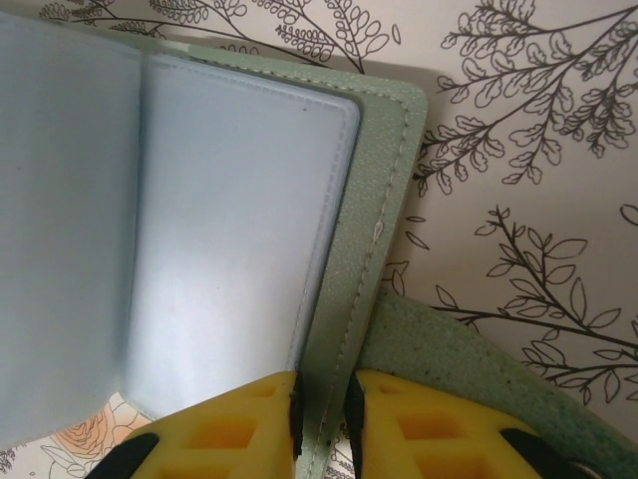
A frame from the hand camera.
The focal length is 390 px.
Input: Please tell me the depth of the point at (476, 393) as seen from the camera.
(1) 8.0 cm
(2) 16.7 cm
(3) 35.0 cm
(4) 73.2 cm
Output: (1)
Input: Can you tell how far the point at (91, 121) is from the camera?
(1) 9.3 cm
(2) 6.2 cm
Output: (1)
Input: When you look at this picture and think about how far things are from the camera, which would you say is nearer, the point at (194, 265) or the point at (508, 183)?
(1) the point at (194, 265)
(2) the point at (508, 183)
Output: (2)
